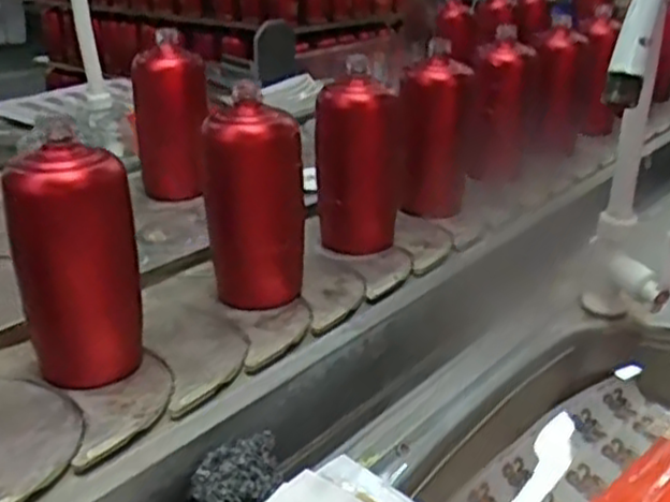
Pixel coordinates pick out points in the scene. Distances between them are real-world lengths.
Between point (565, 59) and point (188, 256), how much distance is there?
1.757ft

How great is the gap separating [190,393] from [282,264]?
161 millimetres

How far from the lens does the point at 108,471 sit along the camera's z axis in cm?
50.5

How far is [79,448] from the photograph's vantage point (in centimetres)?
52.4

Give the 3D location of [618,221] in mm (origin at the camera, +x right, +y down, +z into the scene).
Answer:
(241, -25, 689)

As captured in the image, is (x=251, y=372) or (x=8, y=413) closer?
(x=8, y=413)

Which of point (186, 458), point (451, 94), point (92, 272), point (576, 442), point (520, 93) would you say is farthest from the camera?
point (520, 93)

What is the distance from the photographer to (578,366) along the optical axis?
0.733 metres

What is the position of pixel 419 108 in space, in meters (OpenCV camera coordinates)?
(0.090, -0.152, 0.869)

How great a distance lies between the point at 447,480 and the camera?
2.092 ft

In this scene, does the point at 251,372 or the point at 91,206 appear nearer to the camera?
the point at 91,206

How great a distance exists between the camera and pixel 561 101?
1.032 meters

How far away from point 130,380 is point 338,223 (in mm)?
279

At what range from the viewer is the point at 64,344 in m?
0.589

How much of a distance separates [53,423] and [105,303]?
90 millimetres

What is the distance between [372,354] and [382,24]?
1626 mm

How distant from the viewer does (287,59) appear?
1.495m

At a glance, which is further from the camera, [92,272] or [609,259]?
[609,259]

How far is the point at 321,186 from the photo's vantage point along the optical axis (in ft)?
2.627

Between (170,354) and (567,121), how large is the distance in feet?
2.143

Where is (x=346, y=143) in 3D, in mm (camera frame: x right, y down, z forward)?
(11, -102, 773)

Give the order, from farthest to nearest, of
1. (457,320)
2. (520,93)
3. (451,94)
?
(520,93), (451,94), (457,320)

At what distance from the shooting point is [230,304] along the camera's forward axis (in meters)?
0.718
